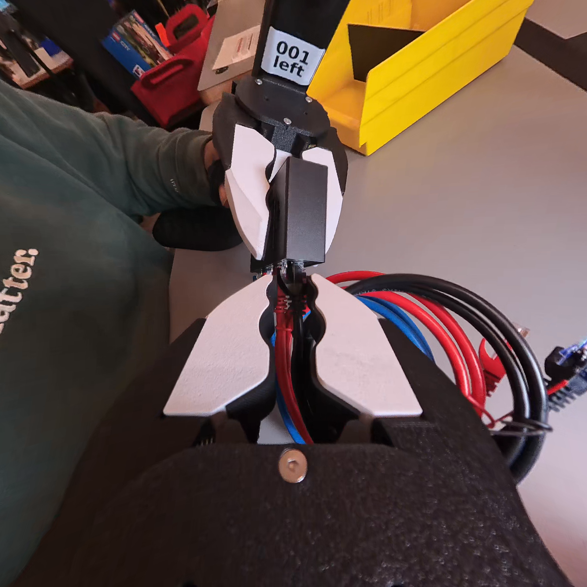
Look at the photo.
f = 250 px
The grey desk at pixel [444, 206] is how far from the camera, in cm?
Answer: 27.4cm
the black switch at pixel [301, 212] further than 30cm from cam
Yes or no?
Answer: no
how far away is the point at [34, 391] from the camera in this shot
Use cm.
Answer: 18.9cm
How long would a straight line from the black switch at pixel [301, 212] to the grey desk at pixel [444, 206] be, in cm?
Answer: 22.5cm
Which is closest to the camera between the point at [431, 326] and the point at [182, 241]?
Answer: the point at [431, 326]
closest to cam between the point at [103, 243] and the point at [164, 140]?
Answer: the point at [103, 243]
I need the actual distance from the point at [431, 326] to the point at [444, 160], not the on-screen one. Use cm.
Answer: 28.0cm
Taking 20cm as the threshold, is the point at [444, 160] beyond it from the camera? Yes or no?
Answer: yes
